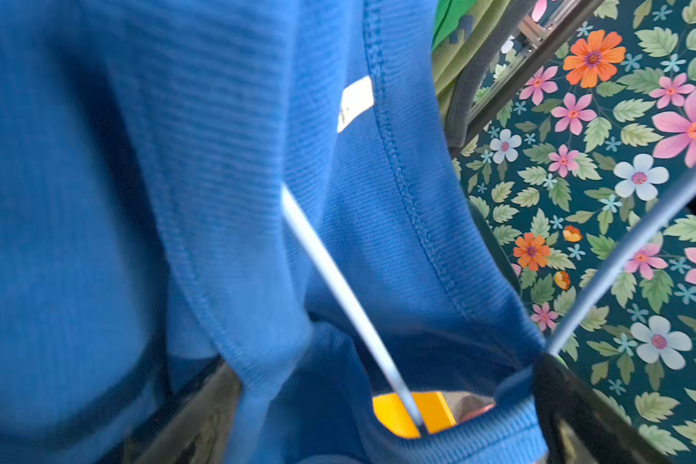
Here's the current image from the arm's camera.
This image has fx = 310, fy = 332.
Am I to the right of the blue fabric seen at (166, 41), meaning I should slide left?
yes
